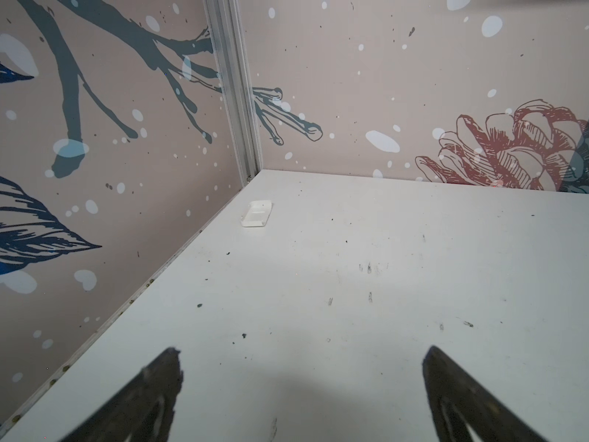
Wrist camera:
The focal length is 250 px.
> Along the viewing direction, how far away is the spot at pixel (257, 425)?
6.9 inches
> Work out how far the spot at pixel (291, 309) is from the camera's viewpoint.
9.6 inches
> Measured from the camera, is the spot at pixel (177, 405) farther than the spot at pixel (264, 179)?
no
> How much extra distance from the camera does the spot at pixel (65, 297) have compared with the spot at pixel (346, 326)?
1.7 inches
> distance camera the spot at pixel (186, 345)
8.9 inches
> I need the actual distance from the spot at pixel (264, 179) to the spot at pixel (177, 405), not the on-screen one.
13.7 inches
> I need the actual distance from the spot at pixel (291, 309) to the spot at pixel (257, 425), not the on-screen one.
3.5 inches
